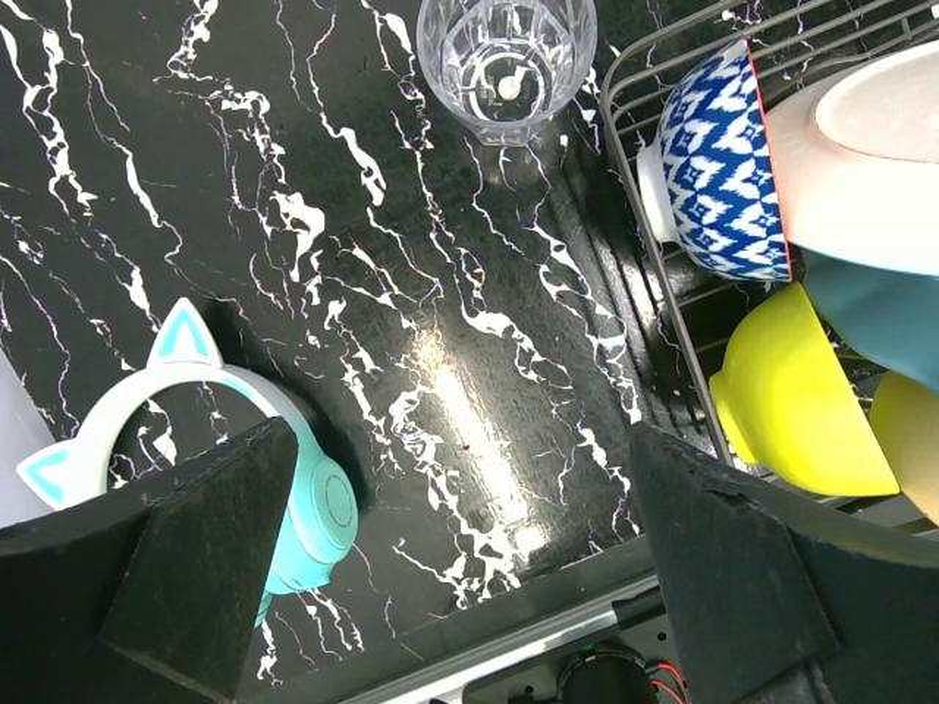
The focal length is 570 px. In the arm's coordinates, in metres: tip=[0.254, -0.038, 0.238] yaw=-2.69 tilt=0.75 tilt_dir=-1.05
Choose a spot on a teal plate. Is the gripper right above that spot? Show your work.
Teal plate: at (894, 308)
Going straight down, the gripper lands at: (491, 345)
Error right in the picture ≈ 0.175 m
Error up in the picture ≈ 0.031 m
Picture right, in the arm's axes = (cos(yaw), sin(yaw)) = (cos(-2.69), sin(-2.69)) = (-0.900, -0.436)
Picture up, in the arm's axes = (-sin(yaw), cos(yaw)) = (0.436, -0.900)
Move = error right × picture right + error up × picture up = 0.175 × (-0.900, -0.436) + 0.031 × (0.436, -0.900) = (-0.144, -0.104) m
New position = tip + move = (0.254, -0.038) + (-0.144, -0.104) = (0.110, -0.142) m
Distance to move = √((-0.144)² + (-0.104)²) = 0.178 m
Lined up (within 0.02 m)? 0.178 ≥ 0.02, so no
